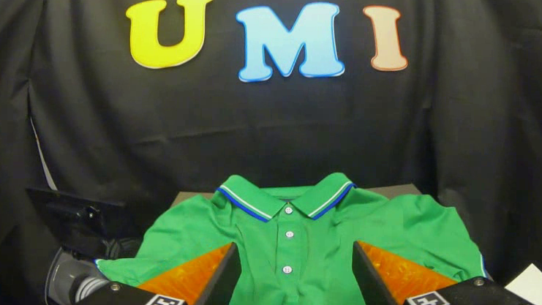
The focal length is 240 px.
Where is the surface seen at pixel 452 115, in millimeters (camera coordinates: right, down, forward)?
(655, -155, 680)

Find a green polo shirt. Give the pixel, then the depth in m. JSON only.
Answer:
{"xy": [295, 269], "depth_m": 0.198}

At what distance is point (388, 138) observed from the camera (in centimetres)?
83.5

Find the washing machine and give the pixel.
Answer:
[78, 262]

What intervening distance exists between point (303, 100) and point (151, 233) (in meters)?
0.671

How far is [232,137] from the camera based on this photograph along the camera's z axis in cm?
81.8

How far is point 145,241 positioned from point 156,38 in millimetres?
764

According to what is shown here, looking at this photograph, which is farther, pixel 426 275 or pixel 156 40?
pixel 156 40

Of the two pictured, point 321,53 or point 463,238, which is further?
point 321,53

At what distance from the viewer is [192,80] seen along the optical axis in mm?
745

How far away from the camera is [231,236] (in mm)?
245

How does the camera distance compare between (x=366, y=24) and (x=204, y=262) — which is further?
(x=366, y=24)

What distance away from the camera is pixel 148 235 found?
0.238m

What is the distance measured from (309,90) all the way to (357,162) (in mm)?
359

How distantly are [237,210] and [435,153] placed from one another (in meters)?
0.833

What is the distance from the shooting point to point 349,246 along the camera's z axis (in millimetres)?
211

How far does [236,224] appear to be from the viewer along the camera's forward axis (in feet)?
0.845

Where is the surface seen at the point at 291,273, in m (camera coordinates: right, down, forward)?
(0.015, 0.128, 0.194)

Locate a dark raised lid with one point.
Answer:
(74, 213)

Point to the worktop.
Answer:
(389, 191)

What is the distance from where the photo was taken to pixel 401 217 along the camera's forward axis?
0.234 metres
